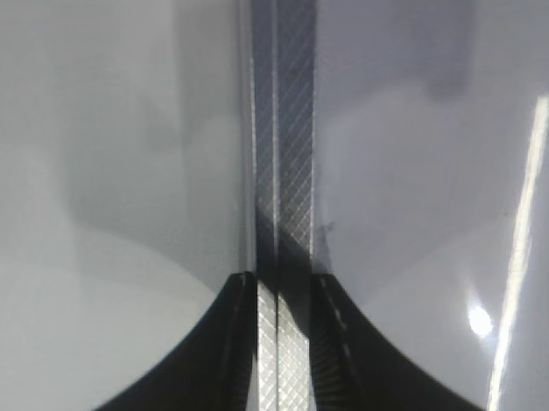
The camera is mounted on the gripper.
**Question:** What's the camera's distance to the spot at column 334, row 133?
Options: 8.7 inches | 4.7 inches | 29.4 inches | 15.9 inches
**Answer:** 4.7 inches

**Question:** the spot at column 458, row 273 vs the spot at column 404, row 56, which is further away
Options: the spot at column 404, row 56 | the spot at column 458, row 273
**Answer:** the spot at column 458, row 273

**Question:** Estimate the camera's range to the spot at column 488, row 72.
Options: 4.8 inches | 8.0 inches
**Answer:** 4.8 inches

